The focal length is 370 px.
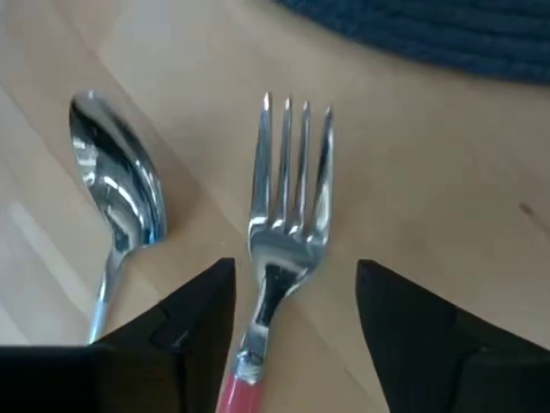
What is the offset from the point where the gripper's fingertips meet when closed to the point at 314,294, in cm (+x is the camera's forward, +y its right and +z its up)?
(1.9, 0.7, -1.0)

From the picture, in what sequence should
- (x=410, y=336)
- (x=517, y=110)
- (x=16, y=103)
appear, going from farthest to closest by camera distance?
1. (x=16, y=103)
2. (x=517, y=110)
3. (x=410, y=336)

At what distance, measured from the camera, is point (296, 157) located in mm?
119

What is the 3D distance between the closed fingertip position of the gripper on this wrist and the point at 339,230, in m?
0.022

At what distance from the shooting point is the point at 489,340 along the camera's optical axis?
0.061m

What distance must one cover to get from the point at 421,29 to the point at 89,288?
0.540 feet

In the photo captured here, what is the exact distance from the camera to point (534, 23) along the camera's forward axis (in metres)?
0.092

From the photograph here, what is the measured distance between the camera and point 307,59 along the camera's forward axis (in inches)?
4.45

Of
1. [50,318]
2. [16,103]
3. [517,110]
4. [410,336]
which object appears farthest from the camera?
[50,318]

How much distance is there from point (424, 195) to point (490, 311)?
0.130 ft

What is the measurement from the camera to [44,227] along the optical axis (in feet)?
0.553

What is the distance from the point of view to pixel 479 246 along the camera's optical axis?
10.8 centimetres

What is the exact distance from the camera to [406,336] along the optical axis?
0.250ft

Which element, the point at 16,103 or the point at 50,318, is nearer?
the point at 16,103

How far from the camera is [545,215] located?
3.97 inches

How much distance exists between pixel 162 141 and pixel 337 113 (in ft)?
0.215

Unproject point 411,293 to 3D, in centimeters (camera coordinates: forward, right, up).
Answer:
(8.1, 2.9, -1.9)

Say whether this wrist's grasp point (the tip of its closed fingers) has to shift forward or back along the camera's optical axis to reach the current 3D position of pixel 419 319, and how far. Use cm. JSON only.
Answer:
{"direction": "back", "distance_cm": 3.9}

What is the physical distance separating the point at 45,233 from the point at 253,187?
4.38 inches

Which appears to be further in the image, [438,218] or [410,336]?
[438,218]

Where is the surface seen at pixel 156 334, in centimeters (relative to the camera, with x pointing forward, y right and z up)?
(6.1, -2.0, -2.1)

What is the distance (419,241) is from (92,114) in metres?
0.106

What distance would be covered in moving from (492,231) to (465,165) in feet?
0.066

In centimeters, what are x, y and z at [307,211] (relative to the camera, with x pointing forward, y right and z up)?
(12.0, 1.0, -0.2)

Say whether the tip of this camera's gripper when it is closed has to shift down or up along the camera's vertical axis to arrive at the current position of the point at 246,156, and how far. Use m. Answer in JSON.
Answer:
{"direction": "up", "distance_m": 0.037}

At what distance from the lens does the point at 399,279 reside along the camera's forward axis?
0.089 m

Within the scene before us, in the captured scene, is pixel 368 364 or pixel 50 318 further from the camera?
pixel 50 318
